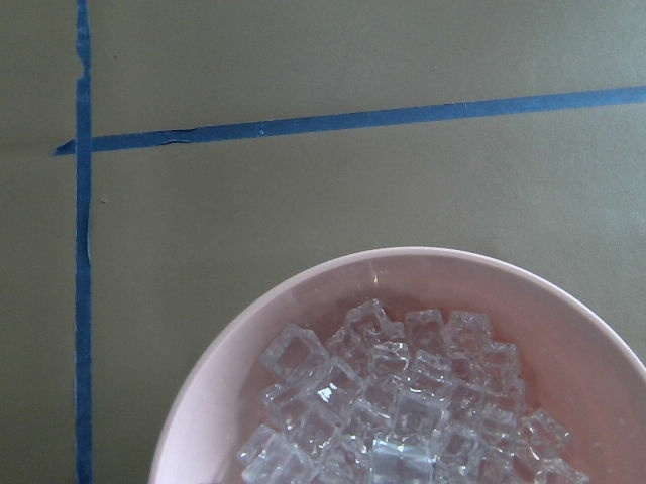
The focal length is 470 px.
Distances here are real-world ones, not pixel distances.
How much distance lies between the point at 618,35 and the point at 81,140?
351 mm

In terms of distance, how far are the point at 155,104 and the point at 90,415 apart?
0.196m

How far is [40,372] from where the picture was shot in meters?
0.281

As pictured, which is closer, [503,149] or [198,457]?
[198,457]

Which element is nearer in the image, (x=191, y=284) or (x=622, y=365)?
(x=622, y=365)

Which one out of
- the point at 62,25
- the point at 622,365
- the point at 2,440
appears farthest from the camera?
the point at 62,25

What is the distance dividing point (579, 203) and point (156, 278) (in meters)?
0.262

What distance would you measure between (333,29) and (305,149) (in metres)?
0.083

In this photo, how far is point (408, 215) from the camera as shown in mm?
286

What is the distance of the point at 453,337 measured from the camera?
239 mm

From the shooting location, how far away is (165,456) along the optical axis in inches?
6.99

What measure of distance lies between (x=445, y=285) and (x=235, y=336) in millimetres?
96

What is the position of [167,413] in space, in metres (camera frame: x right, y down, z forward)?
(-0.093, 0.102, 0.275)

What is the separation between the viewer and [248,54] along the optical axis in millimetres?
304

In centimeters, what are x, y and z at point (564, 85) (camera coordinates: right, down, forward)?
(15.2, -9.8, 29.4)

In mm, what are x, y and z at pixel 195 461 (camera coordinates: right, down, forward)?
(-55, 95, 201)

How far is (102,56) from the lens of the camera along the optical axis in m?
0.307

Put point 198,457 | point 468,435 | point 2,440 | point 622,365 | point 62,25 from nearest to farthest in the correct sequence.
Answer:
point 622,365 → point 198,457 → point 468,435 → point 2,440 → point 62,25

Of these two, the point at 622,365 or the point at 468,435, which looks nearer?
the point at 622,365

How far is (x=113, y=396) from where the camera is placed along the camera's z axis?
0.277 meters

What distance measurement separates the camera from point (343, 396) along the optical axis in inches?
9.18

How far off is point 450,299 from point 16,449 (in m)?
0.266

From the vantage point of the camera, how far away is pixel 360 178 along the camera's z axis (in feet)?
0.953
